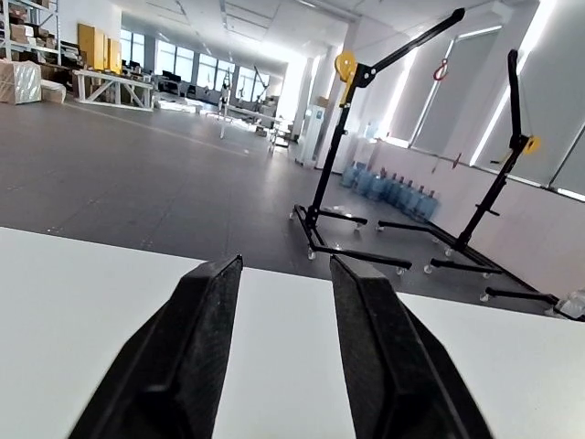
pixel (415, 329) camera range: 6.2 centimeters
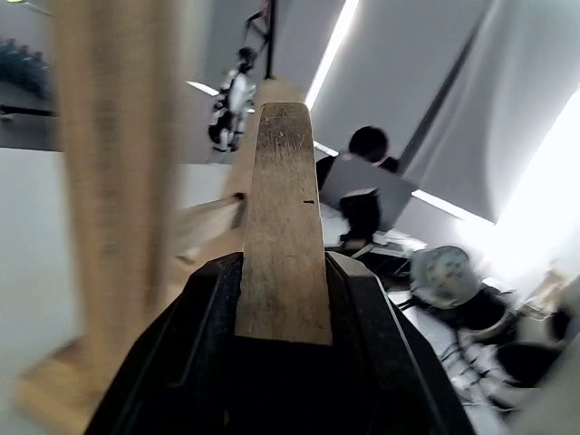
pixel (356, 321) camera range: 6.3 centimeters
